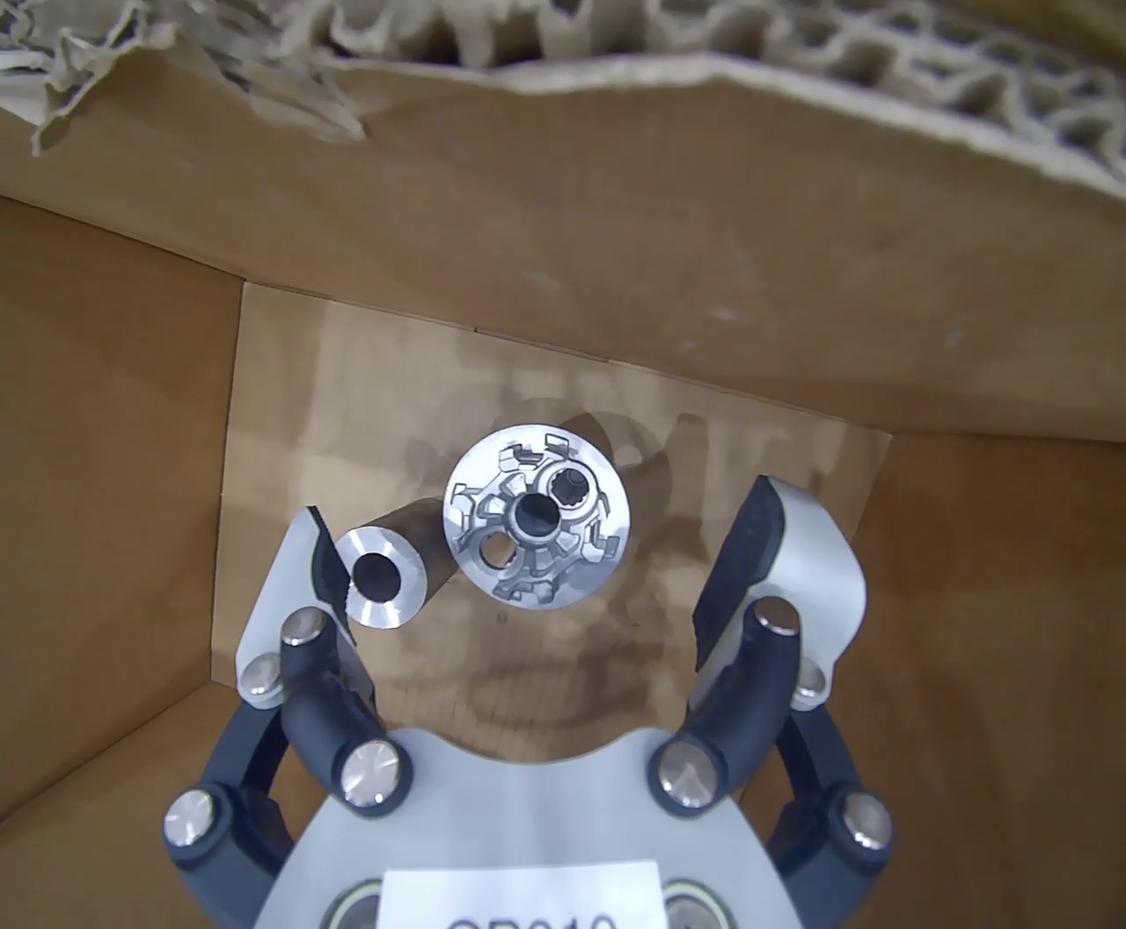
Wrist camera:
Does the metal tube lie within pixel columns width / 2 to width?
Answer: No.
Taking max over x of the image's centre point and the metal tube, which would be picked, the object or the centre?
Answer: The centre.
